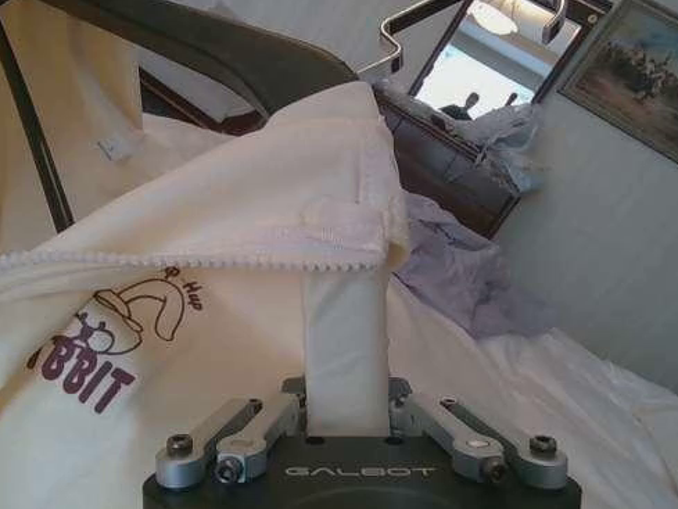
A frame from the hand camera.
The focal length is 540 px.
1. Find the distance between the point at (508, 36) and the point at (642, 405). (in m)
Close to 2.44 m.
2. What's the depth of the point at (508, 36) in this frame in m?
3.05 m or so.
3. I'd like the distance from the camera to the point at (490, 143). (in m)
About 2.74 m from the camera.
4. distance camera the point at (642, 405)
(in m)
Estimated at 1.17 m.
